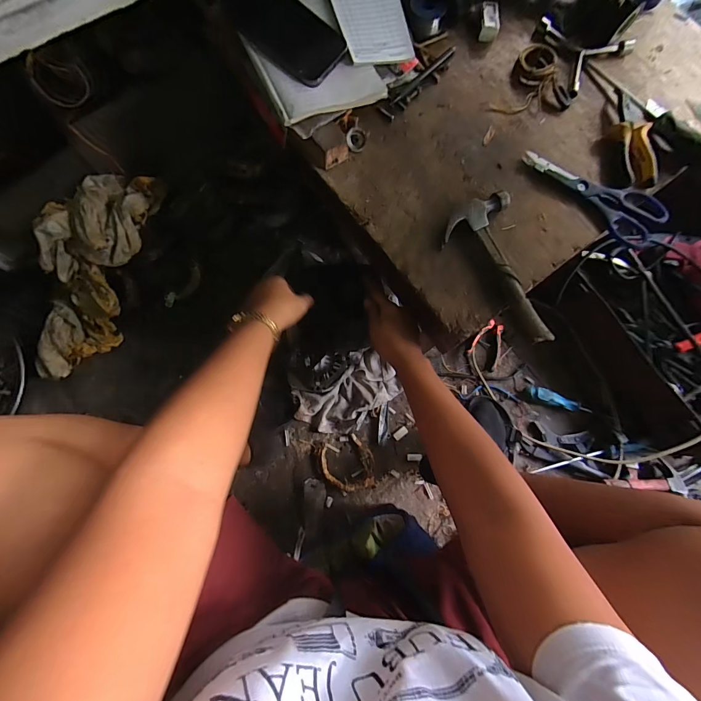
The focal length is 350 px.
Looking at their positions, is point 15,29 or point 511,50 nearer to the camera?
point 15,29

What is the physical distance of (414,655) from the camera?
0.752 ft

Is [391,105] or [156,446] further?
[391,105]

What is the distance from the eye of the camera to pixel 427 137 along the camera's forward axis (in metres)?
0.514

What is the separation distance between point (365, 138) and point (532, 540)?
0.523 metres

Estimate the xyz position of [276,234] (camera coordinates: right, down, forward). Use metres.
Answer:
(-0.166, -0.262, 0.796)

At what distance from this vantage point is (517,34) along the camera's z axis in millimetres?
549

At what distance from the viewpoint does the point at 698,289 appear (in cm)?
66.9

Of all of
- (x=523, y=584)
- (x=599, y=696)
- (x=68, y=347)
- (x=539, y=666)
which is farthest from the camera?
(x=68, y=347)

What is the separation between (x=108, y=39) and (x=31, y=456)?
2.133ft

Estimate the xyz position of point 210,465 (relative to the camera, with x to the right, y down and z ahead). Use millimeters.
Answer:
(-104, 86, 263)

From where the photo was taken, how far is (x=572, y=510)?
404mm

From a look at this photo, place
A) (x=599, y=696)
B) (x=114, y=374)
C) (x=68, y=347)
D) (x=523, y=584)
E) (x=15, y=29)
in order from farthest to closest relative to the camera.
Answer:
(x=114, y=374) > (x=68, y=347) > (x=15, y=29) > (x=523, y=584) > (x=599, y=696)

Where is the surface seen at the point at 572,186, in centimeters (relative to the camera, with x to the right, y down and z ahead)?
(31.1, -22.9, 49.3)

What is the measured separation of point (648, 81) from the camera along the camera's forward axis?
53.4 cm

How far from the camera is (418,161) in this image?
503 millimetres

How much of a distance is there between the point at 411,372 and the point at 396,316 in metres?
0.107

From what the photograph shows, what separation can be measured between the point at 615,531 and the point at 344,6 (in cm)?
71.7

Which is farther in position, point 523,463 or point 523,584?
point 523,463

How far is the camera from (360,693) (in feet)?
0.727

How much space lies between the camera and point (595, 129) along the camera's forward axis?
1.703 ft

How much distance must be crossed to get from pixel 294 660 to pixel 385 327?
377mm

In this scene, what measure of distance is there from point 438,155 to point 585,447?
25.48 inches
